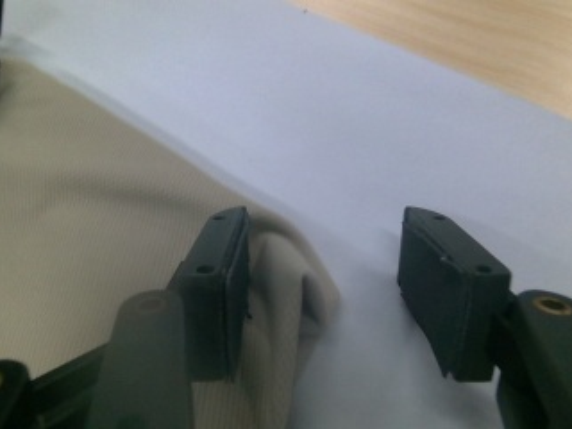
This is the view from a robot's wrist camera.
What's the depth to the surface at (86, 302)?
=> The camera is 0.095 meters from the surface at (86, 302).
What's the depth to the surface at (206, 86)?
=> The camera is 0.147 meters from the surface at (206, 86).
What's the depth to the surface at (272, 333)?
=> The camera is 0.087 meters from the surface at (272, 333).
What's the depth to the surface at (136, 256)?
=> The camera is 0.101 meters from the surface at (136, 256).
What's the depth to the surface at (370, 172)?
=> The camera is 0.122 meters from the surface at (370, 172).
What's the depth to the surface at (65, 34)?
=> The camera is 0.171 meters from the surface at (65, 34).
